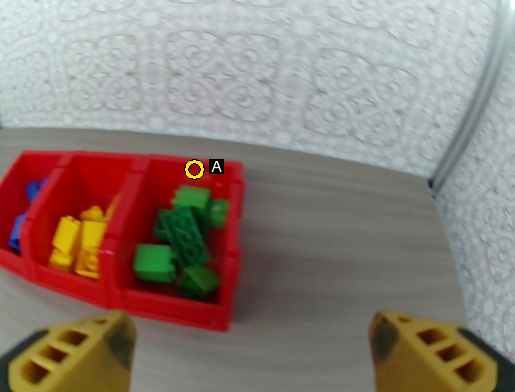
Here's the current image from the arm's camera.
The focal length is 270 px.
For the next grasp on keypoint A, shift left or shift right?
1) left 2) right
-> 1)
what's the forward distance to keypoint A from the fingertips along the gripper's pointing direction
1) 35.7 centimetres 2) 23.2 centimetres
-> 2)
